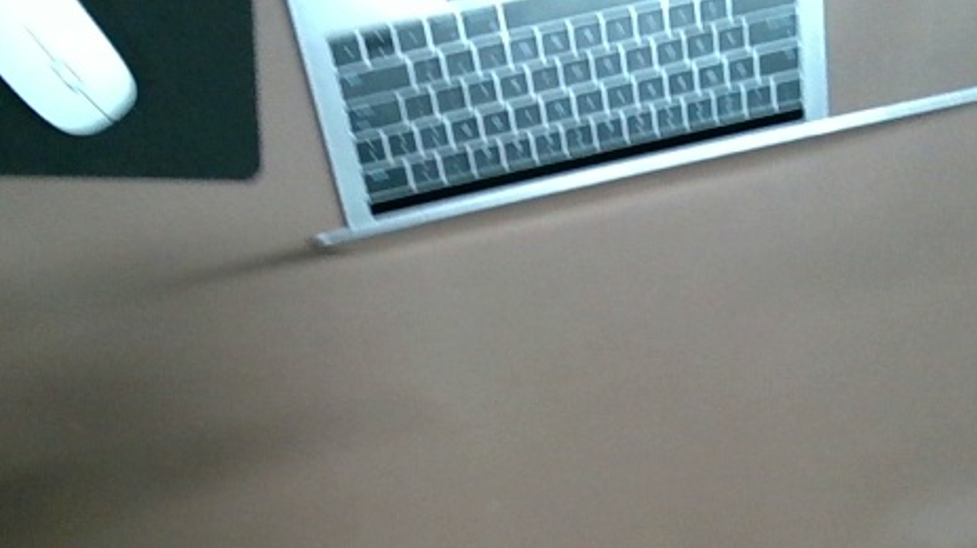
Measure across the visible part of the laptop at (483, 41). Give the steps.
True size ≈ 30.6 cm
Opposite edges: (300, 50), (823, 27)
Apparent size = √((823 − 300)² + (50 − 27)²) = 524 px
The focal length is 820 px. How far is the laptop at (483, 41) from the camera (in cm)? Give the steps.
Distance from the camera = focal length × true size ÷ apparent size = 820 × 30.6 ÷ 524 = 47.9 cm
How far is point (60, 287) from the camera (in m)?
0.487
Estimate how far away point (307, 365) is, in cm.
52.4
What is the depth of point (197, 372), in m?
0.517
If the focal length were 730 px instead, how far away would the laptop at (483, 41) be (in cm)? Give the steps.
Distance from the camera = focal length × true size ÷ apparent size = 730 × 30.6 ÷ 524 = 42.6 cm
